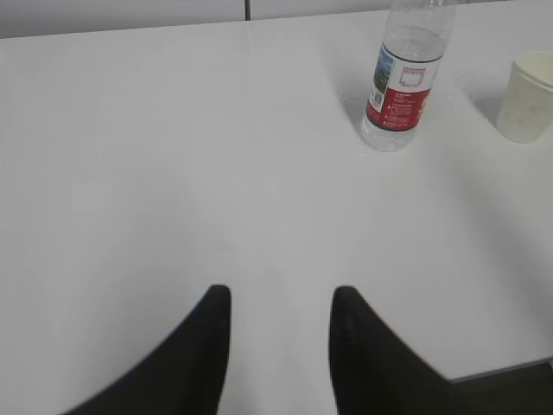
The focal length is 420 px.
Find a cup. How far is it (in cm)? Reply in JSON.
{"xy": [527, 97], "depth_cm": 46.3}
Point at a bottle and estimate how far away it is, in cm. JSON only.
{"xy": [404, 81], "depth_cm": 41.5}
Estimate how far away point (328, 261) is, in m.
0.391
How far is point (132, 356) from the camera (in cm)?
33.4
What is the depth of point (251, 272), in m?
0.383
